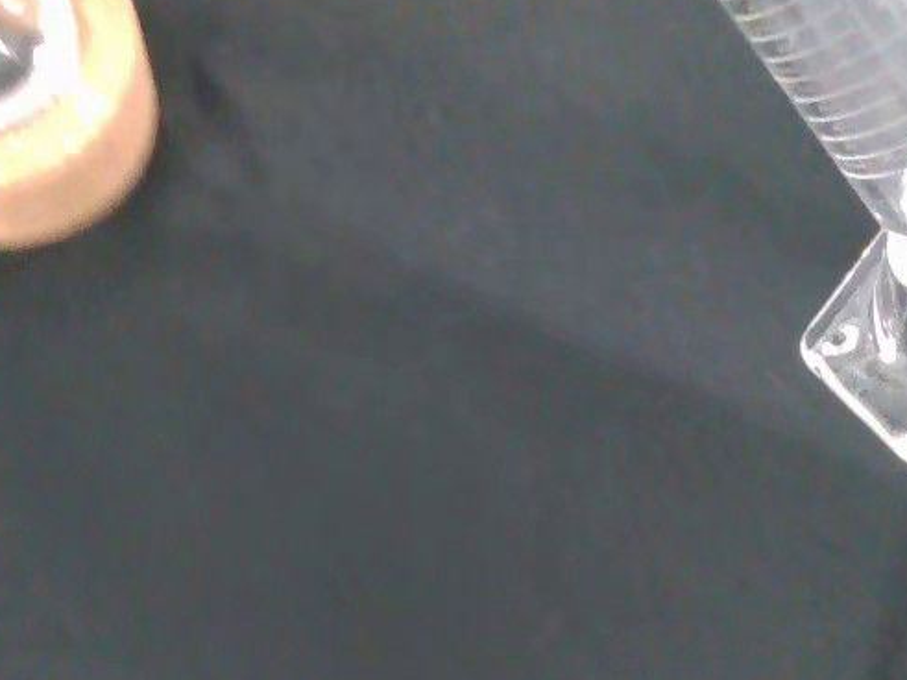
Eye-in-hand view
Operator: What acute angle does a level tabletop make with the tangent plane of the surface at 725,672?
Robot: Approx. 0°
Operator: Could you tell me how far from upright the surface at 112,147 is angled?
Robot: Approx. 9°
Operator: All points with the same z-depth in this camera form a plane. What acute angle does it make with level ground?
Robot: Approx. 21°
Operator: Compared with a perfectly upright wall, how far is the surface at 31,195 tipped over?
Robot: Approx. 10°
